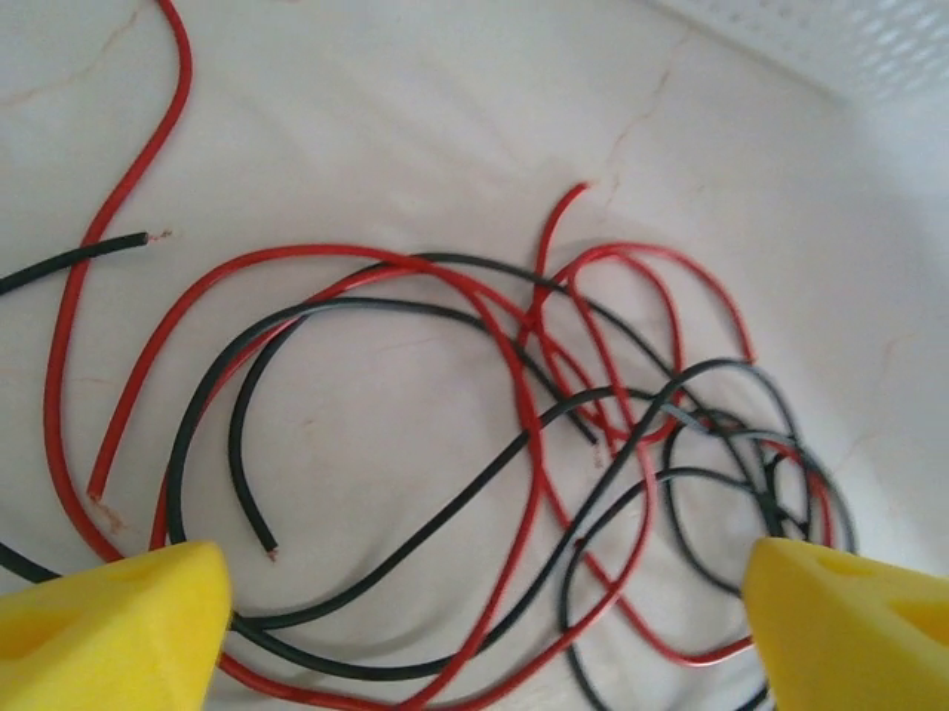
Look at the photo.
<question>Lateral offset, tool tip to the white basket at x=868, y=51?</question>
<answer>Should be 16.2 cm right.</answer>
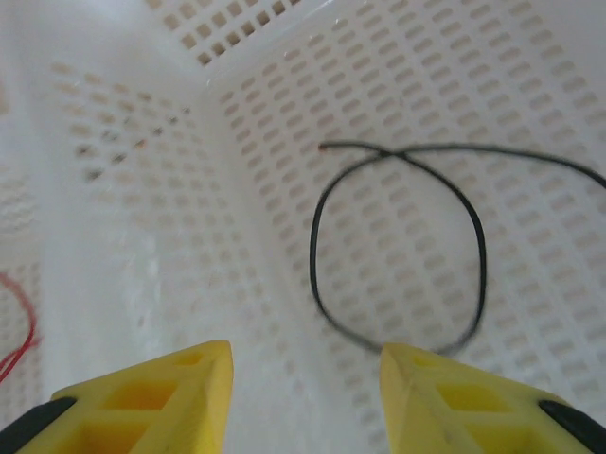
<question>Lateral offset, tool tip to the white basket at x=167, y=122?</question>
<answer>Should be 7.4 cm left.</answer>
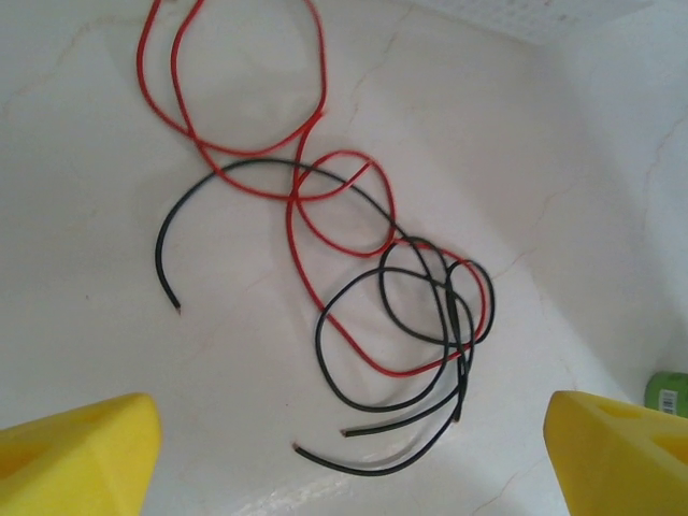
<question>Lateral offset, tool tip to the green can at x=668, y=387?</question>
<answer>Should be 24.2 cm right.</answer>
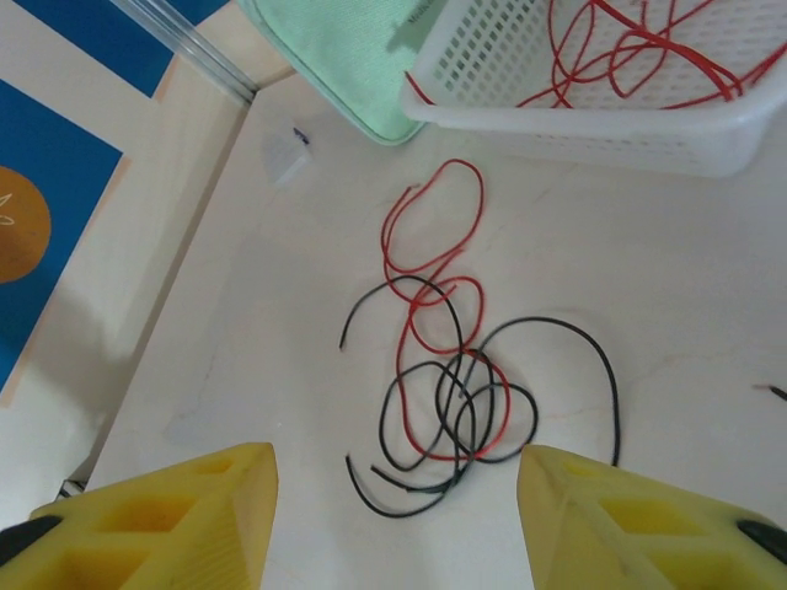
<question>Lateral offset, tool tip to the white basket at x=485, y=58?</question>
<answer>Should be 7.5 cm right.</answer>
